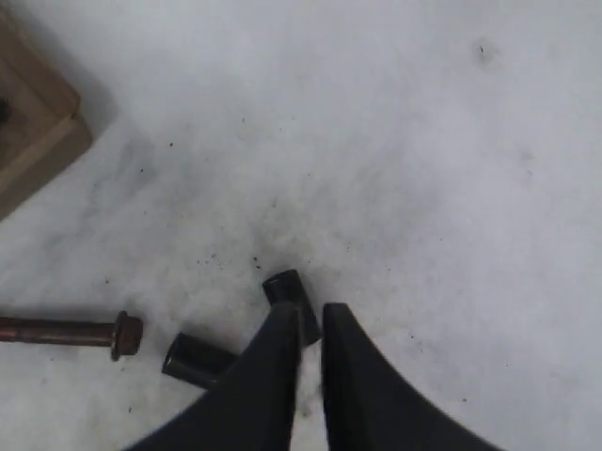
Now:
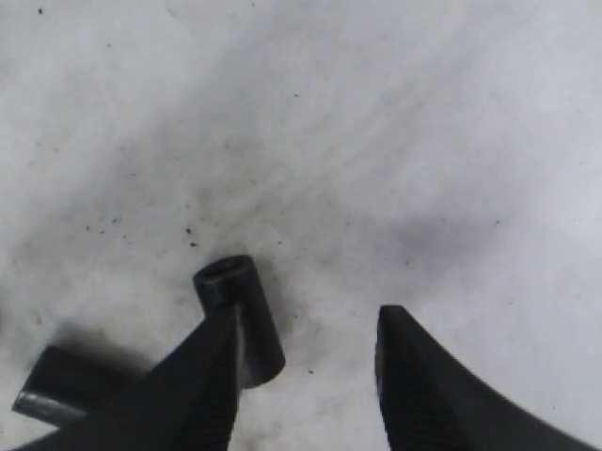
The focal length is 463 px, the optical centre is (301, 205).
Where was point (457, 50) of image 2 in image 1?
[395, 142]
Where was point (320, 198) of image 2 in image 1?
[329, 233]
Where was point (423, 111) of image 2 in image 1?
[382, 177]
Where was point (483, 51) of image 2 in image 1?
[409, 141]
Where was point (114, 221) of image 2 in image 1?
[212, 256]
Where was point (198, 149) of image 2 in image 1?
[256, 210]
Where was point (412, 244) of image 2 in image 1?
[389, 258]
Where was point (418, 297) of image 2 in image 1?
[399, 292]
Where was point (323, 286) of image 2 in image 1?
[338, 289]
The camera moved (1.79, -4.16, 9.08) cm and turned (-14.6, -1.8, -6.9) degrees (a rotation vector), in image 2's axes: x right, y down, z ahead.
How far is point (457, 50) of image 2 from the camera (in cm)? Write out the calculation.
Same point in image 1: (395, 142)
Lens distortion: small
With the camera's turn undone = (395, 142) rotated by (14.6, 1.8, 6.9) degrees = (432, 28)
Disparity in x = 432 - 457 = -25 px
Pixels from centre = 432 - 301 = 131 px
Depth = (focal length × move right - pixels from centre × move ahead) / disparity = (463 × 1.79 - 131 × 9.08) / (-25) = (828.77 - 1189.48) / (-25) = -360.71 / (-25) = 14.4 cm
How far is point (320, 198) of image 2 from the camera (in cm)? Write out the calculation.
Same point in image 1: (329, 233)
Lens distortion: small
With the camera's turn undone = (329, 233) rotated by (14.6, 1.8, 6.9) degrees = (348, 118)
Disparity in y = 118 - 198 = -80 px
Pixels from centre = 118 - 205 = -87 px
Depth = (focal length × move down - pixels from centre × move ahead) / disparity = (463 × (-4.16) - (-87) × 9.08) / (-80) = (-1926.08 - (-789.96)) / (-80) = -1136.12 / (-80) = 14.2 cm
